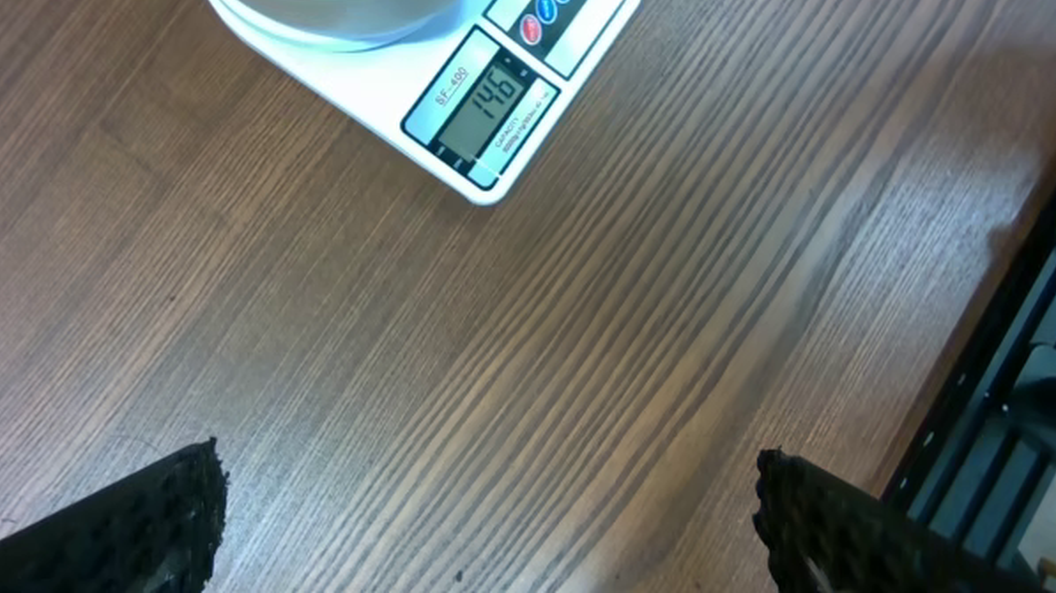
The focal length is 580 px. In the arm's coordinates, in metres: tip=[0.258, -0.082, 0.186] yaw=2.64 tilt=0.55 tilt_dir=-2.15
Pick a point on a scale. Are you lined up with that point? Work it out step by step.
Scale: pixel (460, 91)
Where the gripper would land: (484, 379)
Error right in the picture ≈ -0.013 m
Error up in the picture ≈ 0.143 m
Picture right, in the arm's axes = (cos(yaw), sin(yaw)) = (cos(2.64), sin(2.64)) = (-0.877, 0.481)
Picture up, in the arm's axes = (-sin(yaw), cos(yaw)) = (-0.481, -0.877)
Move = error right × picture right + error up × picture up = -0.013 × (-0.877, 0.481) + 0.143 × (-0.481, -0.877) = (-0.057, -0.132) m
Target = tip + move = (0.258, -0.082) + (-0.057, -0.132) = (0.201, -0.214) m
Distance to move = √((-0.057)² + (-0.132)²) = 0.144 m
Lined up (within 0.02 m)? 0.144 ≥ 0.02, so no
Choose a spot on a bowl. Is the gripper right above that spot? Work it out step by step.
Bowl: pixel (386, 9)
Where the gripper would land: (484, 379)
Error right in the picture ≈ -0.039 m
Error up in the picture ≈ 0.142 m
Picture right, in the arm's axes = (cos(yaw), sin(yaw)) = (cos(2.64), sin(2.64)) = (-0.877, 0.481)
Picture up, in the arm's axes = (-sin(yaw), cos(yaw)) = (-0.481, -0.877)
Move = error right × picture right + error up × picture up = -0.039 × (-0.877, 0.481) + 0.142 × (-0.481, -0.877) = (-0.034, -0.143) m
Target = tip + move = (0.258, -0.082) + (-0.034, -0.143) = (0.224, -0.225) m
Distance to move = √((-0.034)² + (-0.143)²) = 0.147 m
Lined up (within 0.02 m)? 0.147 ≥ 0.02, so no
